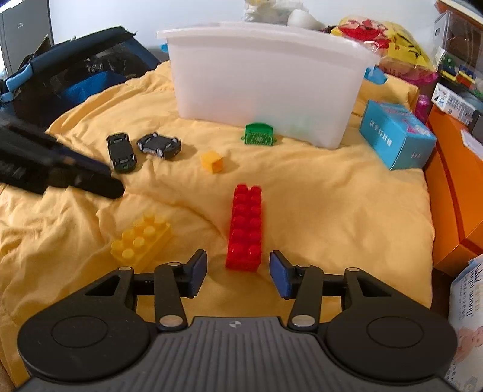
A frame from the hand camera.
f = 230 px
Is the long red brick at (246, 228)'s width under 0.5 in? No
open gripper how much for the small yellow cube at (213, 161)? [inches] 1.0 in
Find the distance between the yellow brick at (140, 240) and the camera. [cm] 15.3 cm
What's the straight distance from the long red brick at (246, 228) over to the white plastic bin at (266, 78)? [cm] 17.7 cm
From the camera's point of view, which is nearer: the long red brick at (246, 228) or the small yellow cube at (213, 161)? The long red brick
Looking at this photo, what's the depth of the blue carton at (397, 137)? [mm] 239 mm
